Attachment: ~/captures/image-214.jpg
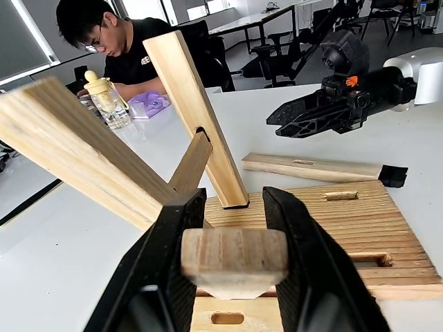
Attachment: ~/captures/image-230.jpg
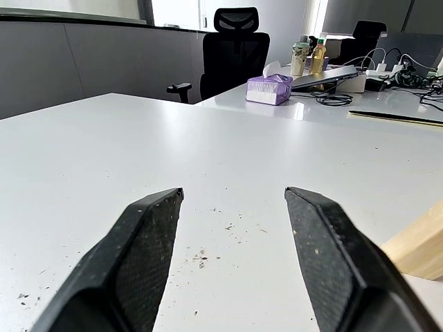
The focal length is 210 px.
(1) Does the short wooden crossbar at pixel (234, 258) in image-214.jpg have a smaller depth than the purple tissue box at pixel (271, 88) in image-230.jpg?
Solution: Yes.
